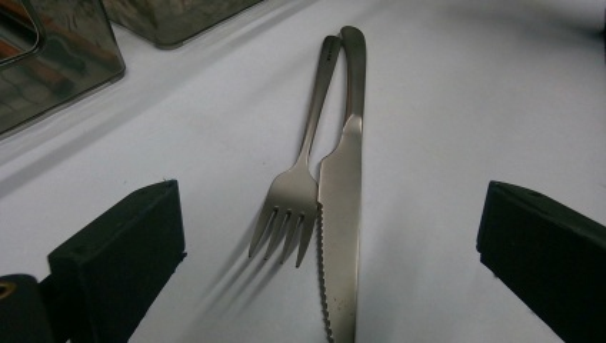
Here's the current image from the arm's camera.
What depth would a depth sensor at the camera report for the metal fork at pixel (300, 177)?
around 15.2 centimeters
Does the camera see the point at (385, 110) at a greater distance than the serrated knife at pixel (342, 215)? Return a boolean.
true
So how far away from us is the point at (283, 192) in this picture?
around 14.5 centimeters
